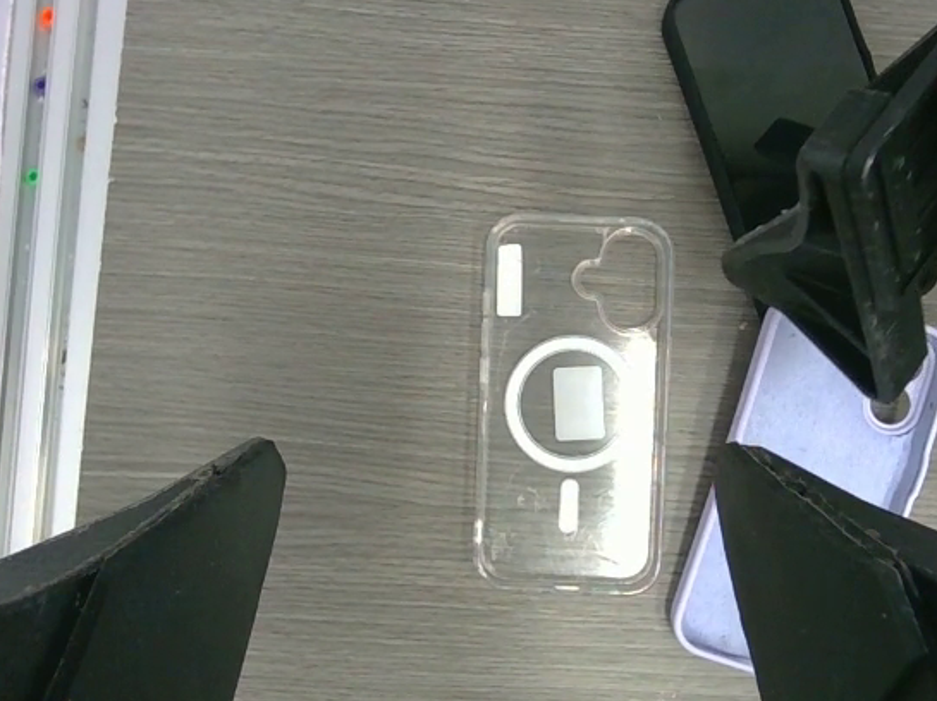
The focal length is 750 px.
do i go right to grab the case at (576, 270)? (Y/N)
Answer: Y
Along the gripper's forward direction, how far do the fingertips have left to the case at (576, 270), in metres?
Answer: 0.145 metres
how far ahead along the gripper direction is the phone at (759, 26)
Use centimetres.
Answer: 21.9 centimetres
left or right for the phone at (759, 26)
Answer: right
